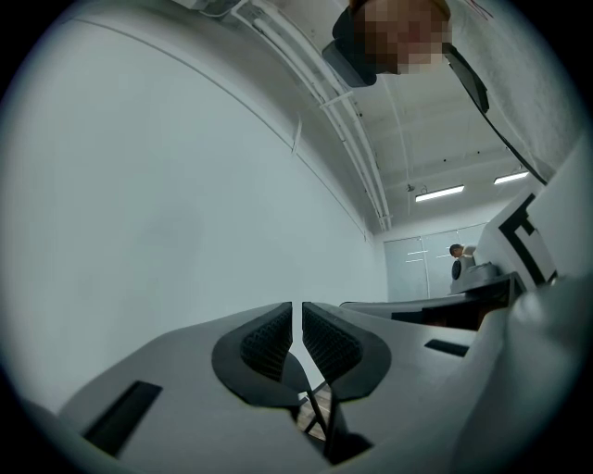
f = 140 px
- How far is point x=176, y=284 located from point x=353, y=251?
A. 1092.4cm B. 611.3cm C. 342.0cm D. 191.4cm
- D.
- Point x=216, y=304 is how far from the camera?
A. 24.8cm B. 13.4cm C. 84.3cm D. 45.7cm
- D.
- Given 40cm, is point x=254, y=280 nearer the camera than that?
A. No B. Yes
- A.
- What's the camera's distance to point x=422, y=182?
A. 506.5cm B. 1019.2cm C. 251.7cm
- C.
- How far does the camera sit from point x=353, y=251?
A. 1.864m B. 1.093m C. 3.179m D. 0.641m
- A.
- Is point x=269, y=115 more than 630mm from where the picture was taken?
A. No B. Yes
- B.
